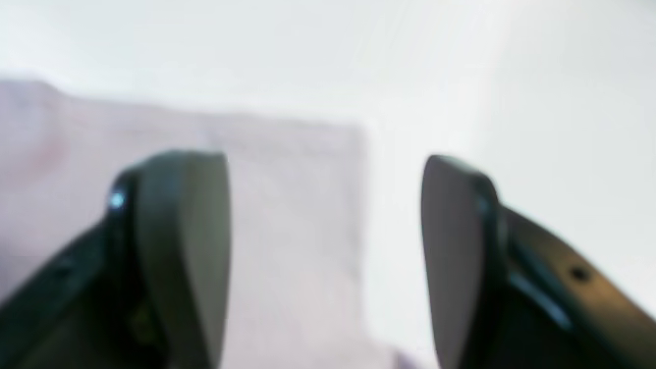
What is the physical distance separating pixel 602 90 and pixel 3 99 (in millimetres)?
275

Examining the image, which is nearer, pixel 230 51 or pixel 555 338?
pixel 555 338

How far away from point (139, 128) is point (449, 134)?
5.27 inches

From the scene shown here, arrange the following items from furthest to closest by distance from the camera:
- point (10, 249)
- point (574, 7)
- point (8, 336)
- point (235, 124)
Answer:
point (574, 7), point (235, 124), point (10, 249), point (8, 336)

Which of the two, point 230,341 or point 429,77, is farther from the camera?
point 429,77

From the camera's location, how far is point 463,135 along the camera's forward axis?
25.0 cm

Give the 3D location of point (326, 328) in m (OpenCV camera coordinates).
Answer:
(-0.001, 0.053, 0.196)

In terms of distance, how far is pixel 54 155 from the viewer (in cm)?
20.0

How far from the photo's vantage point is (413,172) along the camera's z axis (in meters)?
0.235

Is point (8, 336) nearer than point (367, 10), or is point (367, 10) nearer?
point (8, 336)

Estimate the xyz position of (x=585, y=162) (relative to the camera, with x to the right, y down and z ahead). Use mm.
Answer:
(123, -10, 259)

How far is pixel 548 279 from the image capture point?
76mm

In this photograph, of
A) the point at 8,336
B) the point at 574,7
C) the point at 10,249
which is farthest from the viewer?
the point at 574,7

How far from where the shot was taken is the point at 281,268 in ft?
0.666

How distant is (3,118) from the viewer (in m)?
0.202

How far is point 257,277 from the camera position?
200 millimetres

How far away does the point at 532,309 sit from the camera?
0.251 ft

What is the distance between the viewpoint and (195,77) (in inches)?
9.22

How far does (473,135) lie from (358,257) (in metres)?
0.085

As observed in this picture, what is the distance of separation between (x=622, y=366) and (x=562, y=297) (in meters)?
0.013

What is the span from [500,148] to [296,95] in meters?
0.097

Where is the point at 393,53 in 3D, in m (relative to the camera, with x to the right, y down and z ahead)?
(0.031, -0.062, 0.264)

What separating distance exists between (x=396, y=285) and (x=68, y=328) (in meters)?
0.153
